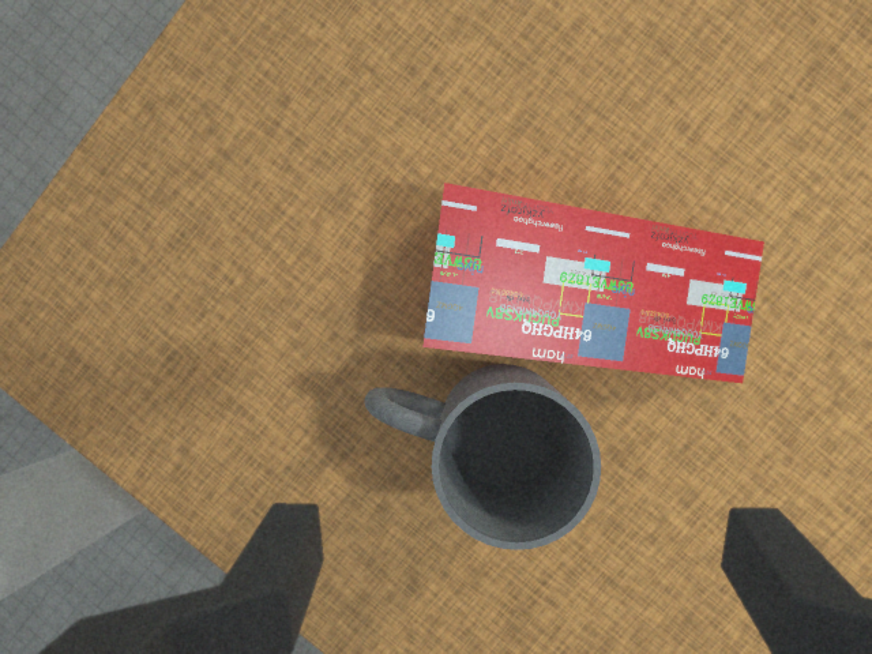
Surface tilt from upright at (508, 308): 73°
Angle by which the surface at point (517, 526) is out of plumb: 0°
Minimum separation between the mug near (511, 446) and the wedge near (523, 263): 0.7 cm
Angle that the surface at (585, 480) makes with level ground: 89°
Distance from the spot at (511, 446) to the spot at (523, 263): 10.1 cm
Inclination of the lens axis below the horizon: 87°
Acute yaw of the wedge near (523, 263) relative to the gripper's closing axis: 8°
